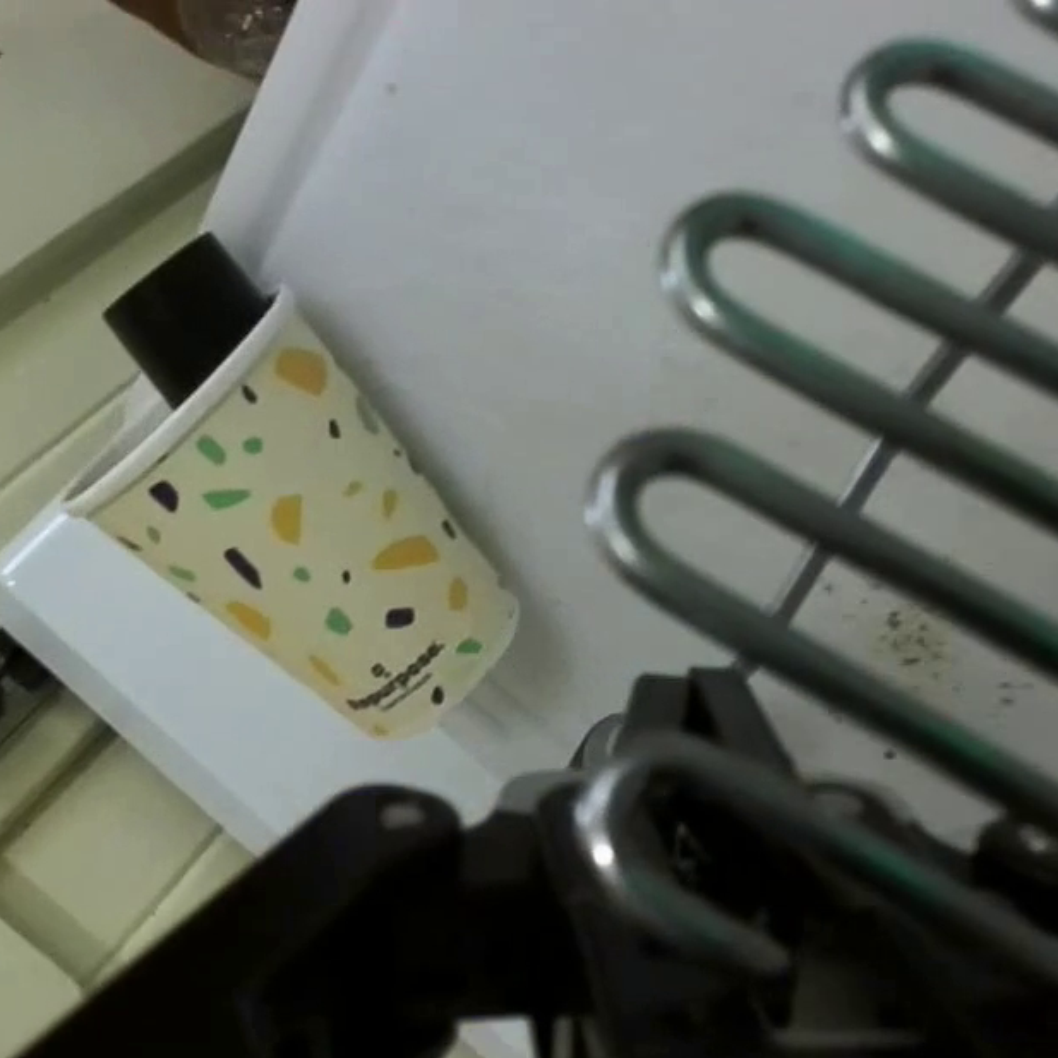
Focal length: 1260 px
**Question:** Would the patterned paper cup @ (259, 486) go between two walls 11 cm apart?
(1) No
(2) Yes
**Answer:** 2

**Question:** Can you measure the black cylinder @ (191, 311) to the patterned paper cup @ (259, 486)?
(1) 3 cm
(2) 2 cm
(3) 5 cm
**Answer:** 3

